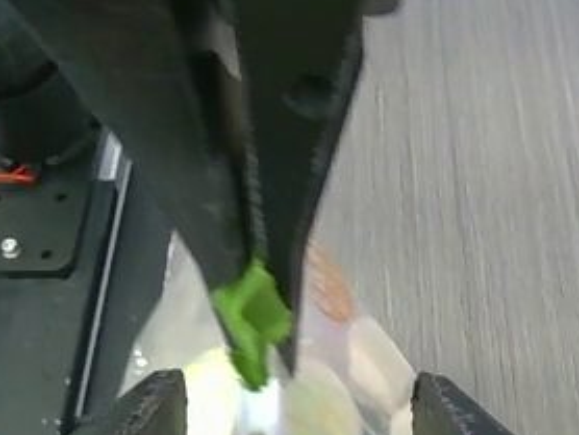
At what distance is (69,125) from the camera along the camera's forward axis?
480 mm

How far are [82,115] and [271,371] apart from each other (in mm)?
357

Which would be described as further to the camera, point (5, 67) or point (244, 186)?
point (5, 67)

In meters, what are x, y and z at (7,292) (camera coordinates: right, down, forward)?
(-0.155, 0.042, 0.449)

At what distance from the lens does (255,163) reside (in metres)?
0.14

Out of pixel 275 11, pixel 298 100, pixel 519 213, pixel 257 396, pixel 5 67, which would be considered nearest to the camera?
pixel 275 11

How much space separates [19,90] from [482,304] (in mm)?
267

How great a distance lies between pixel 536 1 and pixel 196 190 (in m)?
0.46

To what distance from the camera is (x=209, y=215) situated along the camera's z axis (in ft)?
0.49

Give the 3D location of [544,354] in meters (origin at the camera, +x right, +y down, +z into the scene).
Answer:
(0.126, 0.068, 0.395)

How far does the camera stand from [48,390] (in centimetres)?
41.2

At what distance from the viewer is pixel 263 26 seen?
0.12 meters

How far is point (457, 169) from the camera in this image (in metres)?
0.47

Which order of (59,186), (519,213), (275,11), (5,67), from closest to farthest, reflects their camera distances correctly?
(275,11)
(5,67)
(519,213)
(59,186)

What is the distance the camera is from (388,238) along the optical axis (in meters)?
0.45

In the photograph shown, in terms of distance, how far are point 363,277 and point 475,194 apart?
83 mm

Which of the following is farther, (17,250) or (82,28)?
(17,250)

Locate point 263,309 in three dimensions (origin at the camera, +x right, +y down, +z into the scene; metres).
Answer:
(-0.005, 0.018, 0.159)

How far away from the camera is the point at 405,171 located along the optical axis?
1.556 ft

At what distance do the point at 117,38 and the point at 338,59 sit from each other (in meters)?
0.03

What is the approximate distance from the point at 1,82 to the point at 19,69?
1.1cm

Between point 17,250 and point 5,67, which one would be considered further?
point 17,250

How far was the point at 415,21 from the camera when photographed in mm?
549
